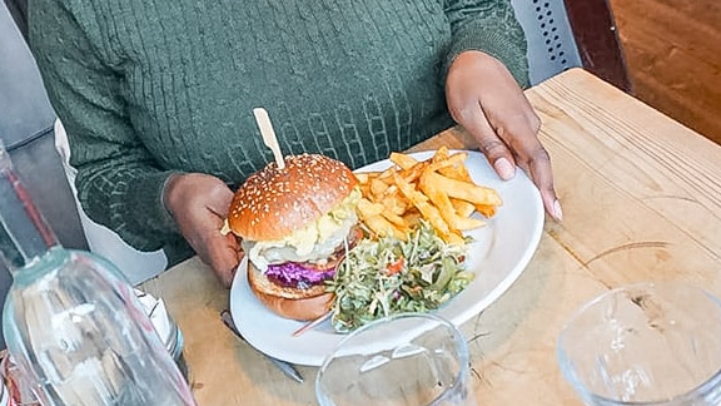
- Is the spot at (381,63) nearer the camera than the plate of fries at (403,209) is? Return a boolean.
- false
- Find the real distance, not the image one, between the plate of fries at (403,209) and the white plate at (481,258). Give it in inches.
- 3.2 inches
- Estimate the distance between the camera and the white plate at (481,258). Give it in inches.
- 39.7 inches
- Give me the depth of the spot at (531,291). Give it in inches.
- 39.0 inches
